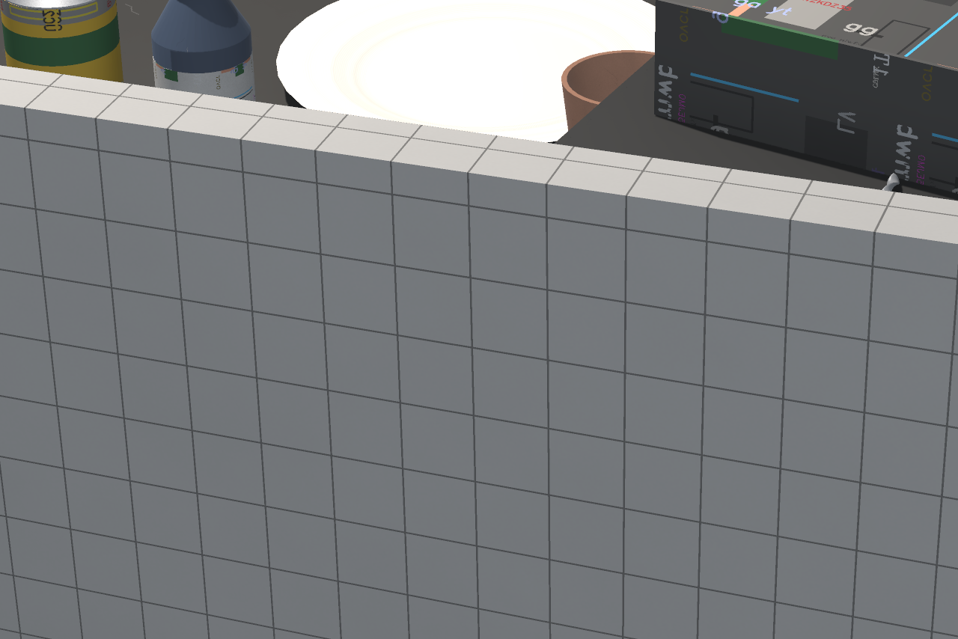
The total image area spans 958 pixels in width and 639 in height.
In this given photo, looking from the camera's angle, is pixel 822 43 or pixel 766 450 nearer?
pixel 766 450

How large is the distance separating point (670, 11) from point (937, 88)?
0.447 feet

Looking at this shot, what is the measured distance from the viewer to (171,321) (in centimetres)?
70.3

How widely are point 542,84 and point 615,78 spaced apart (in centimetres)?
17.8

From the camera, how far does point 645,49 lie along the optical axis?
5.900ft

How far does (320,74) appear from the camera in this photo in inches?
69.84

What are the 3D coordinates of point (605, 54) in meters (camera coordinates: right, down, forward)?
(0.070, -0.148, 1.594)

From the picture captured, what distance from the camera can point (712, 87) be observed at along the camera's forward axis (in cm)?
133.3

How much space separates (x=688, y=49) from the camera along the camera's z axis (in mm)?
1332

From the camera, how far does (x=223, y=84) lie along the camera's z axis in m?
1.627

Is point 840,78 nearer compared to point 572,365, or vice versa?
point 572,365

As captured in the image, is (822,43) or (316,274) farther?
(822,43)

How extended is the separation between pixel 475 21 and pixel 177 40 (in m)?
0.296

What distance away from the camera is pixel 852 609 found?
0.675 meters

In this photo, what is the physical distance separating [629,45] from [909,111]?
21.41 inches

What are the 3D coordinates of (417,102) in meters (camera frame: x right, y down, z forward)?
(-0.038, -0.133, 1.754)

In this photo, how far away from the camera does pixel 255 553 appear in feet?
2.395
